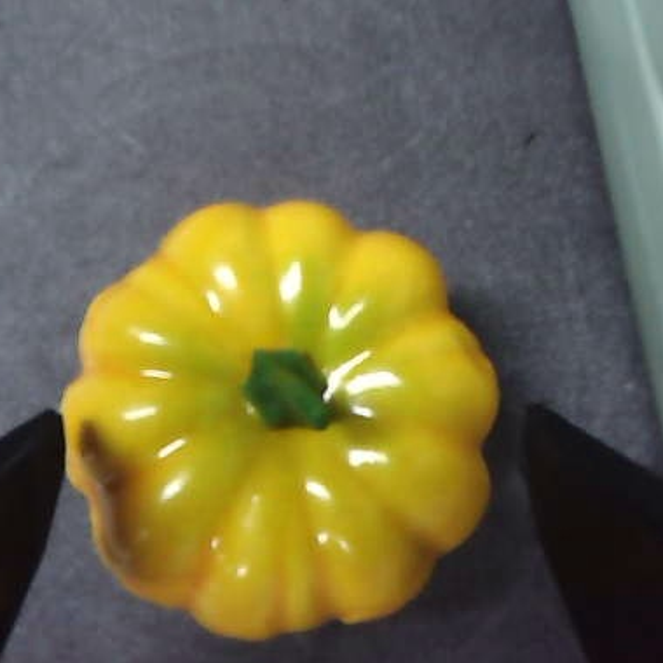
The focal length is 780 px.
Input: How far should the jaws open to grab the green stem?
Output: Looks like 1.3 centimetres.
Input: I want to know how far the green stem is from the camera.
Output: Close to 12.4 centimetres.
